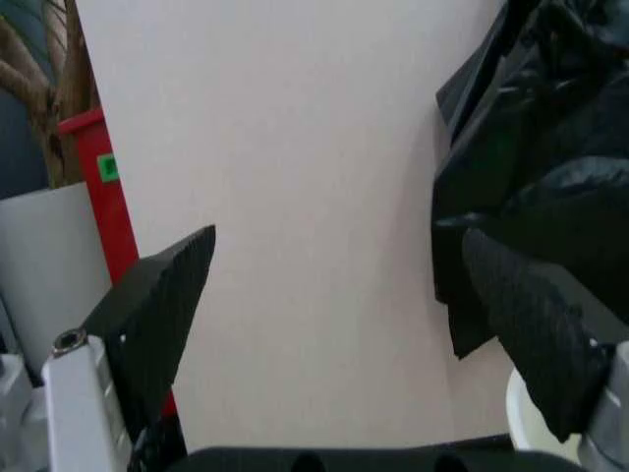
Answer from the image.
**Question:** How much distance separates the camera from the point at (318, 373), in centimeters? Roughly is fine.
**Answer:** The camera is 53 centimeters from the point at (318, 373).

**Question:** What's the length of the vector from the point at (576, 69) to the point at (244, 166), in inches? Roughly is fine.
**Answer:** Roughly 17 inches.

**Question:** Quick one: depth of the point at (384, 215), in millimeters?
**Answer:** That's 480 millimeters.

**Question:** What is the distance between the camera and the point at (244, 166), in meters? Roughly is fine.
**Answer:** It's 0.47 meters away.

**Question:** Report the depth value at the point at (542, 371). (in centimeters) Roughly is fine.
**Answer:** 8 centimeters.

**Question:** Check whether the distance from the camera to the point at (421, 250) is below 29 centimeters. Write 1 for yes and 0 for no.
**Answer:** 0

